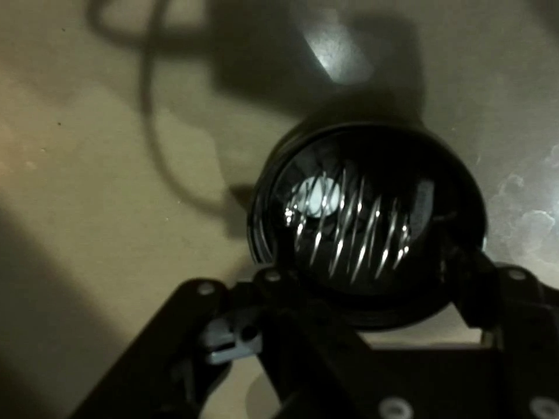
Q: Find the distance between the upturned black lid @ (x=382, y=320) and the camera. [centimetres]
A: 18.7 centimetres.
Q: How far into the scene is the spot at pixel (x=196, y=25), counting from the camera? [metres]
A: The camera is 0.199 metres from the spot at pixel (x=196, y=25).
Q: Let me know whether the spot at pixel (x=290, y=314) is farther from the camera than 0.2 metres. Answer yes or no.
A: No.
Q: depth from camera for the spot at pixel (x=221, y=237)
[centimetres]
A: The depth is 24.6 centimetres.
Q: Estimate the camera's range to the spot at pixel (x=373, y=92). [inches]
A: The depth is 7.6 inches.
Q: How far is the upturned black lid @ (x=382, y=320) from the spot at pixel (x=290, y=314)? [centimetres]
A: That's roughly 10.2 centimetres.
